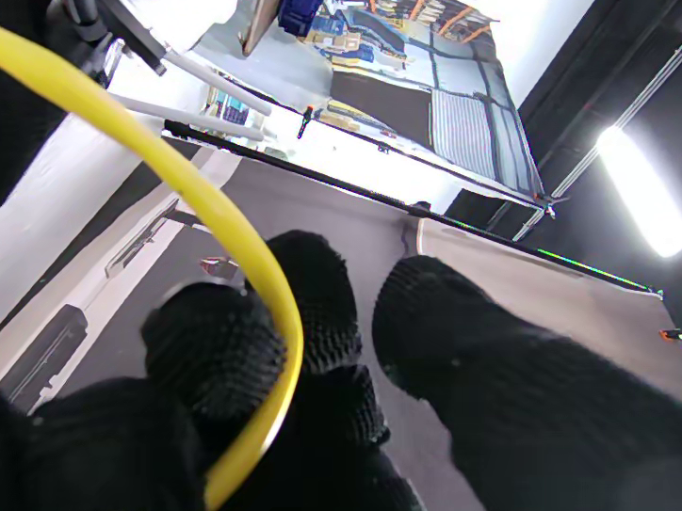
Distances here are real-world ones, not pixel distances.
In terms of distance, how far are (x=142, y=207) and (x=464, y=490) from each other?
65.0 centimetres

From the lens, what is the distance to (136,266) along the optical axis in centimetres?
72.8

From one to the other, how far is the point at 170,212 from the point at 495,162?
139.6 centimetres

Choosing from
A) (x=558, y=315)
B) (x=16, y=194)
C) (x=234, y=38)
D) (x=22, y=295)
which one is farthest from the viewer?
(x=234, y=38)

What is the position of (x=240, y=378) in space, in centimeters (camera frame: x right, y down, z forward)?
(-2.0, 2.4, 9.7)

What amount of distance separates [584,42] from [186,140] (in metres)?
3.499

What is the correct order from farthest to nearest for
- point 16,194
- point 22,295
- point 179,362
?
point 22,295 → point 16,194 → point 179,362

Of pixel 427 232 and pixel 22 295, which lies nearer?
pixel 22 295

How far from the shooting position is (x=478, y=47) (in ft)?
9.213

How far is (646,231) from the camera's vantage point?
2738mm

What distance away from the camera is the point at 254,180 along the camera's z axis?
1.090 m

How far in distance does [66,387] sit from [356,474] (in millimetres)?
524

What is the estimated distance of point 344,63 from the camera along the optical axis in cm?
219.0

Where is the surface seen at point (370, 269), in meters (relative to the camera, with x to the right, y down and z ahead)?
(0.050, 0.027, 0.960)

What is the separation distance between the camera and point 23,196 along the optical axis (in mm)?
483

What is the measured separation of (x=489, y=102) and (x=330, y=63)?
70.0 cm

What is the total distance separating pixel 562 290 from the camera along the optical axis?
1.162m

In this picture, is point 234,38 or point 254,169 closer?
point 254,169

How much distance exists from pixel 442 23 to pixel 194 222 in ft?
8.297

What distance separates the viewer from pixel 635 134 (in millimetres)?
3762

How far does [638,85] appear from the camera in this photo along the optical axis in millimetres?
3714

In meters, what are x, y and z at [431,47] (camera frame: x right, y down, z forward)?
(0.424, -1.005, 2.616)

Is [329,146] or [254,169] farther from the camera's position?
[329,146]
